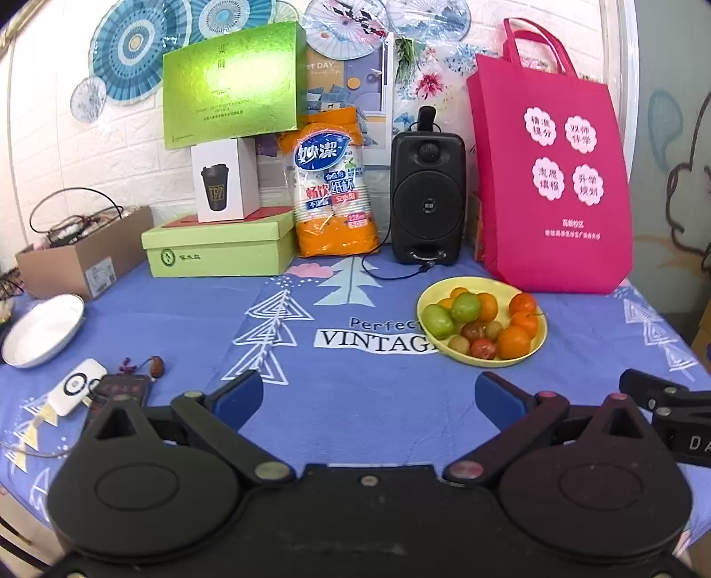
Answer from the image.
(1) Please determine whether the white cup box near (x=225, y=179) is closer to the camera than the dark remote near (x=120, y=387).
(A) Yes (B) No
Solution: B
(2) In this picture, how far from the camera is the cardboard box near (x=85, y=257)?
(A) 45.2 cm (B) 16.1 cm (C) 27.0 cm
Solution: A
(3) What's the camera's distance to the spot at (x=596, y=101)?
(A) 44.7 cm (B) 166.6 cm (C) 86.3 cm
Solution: A
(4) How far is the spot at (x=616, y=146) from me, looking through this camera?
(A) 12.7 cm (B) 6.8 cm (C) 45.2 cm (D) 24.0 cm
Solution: C
